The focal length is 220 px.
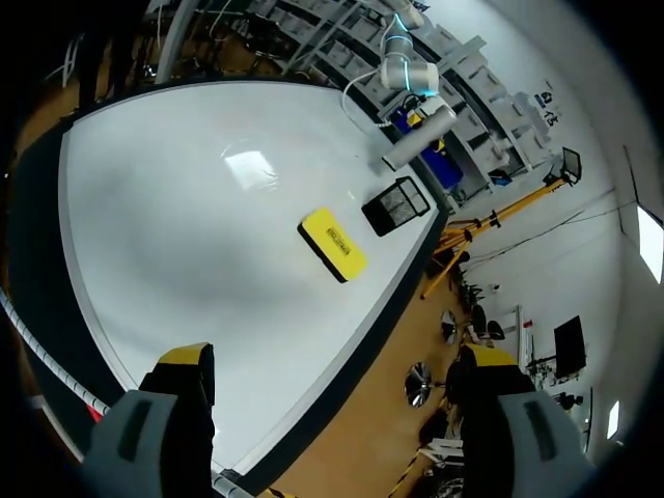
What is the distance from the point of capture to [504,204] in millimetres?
1799

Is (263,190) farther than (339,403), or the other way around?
(263,190)

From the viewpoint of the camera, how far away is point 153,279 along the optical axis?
169 mm

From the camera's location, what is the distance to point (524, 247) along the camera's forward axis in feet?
6.031

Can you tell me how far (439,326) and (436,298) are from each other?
0.927 feet

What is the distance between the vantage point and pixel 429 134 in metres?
0.356

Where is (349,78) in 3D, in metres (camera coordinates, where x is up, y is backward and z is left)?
(1.775, -1.684, -0.117)

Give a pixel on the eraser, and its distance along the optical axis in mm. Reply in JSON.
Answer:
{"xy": [332, 244], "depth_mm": 310}

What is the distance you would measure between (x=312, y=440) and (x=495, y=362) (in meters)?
0.251

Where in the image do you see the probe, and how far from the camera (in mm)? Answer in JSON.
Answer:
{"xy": [417, 136], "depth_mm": 373}

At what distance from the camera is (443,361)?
1701mm

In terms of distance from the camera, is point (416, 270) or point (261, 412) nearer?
point (261, 412)

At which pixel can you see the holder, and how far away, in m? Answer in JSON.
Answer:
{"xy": [396, 203], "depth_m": 0.381}

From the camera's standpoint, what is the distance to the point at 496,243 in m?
2.054

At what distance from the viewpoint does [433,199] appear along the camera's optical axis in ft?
2.368

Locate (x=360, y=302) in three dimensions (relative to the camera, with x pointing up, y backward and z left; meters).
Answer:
(-0.075, -0.332, -0.036)

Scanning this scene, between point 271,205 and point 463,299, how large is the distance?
2.768 m

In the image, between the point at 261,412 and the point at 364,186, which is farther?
the point at 364,186

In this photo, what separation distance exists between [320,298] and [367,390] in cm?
117.9

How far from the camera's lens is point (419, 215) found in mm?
358
